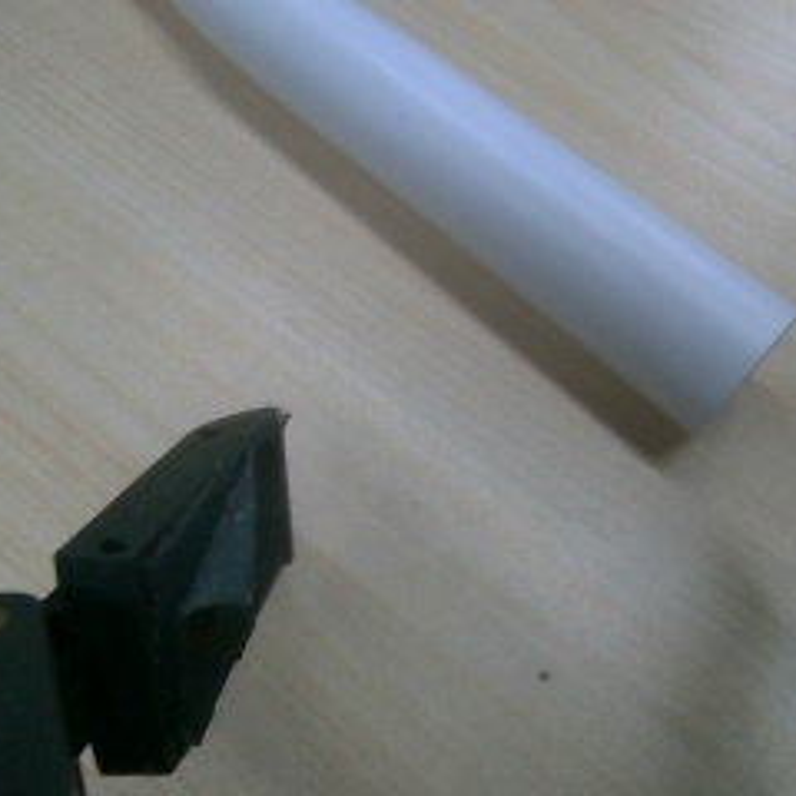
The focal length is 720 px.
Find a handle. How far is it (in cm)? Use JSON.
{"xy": [568, 250], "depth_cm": 12.0}
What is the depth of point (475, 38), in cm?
17.0
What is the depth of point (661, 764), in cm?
10.8
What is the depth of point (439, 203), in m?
0.129
